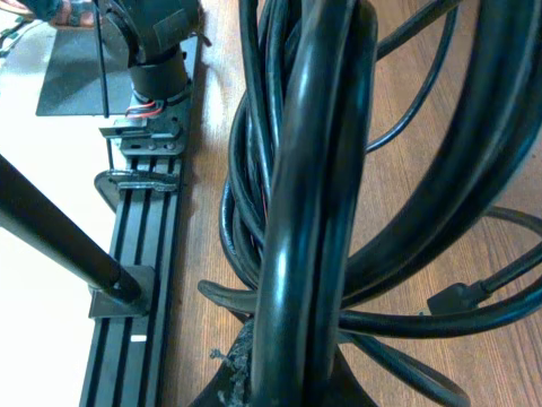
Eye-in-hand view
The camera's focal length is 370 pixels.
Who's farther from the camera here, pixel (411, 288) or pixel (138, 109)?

pixel (138, 109)

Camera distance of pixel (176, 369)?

328 mm

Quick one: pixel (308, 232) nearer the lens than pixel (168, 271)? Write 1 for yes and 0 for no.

1

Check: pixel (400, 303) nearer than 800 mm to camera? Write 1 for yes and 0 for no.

1

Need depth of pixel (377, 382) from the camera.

323 mm

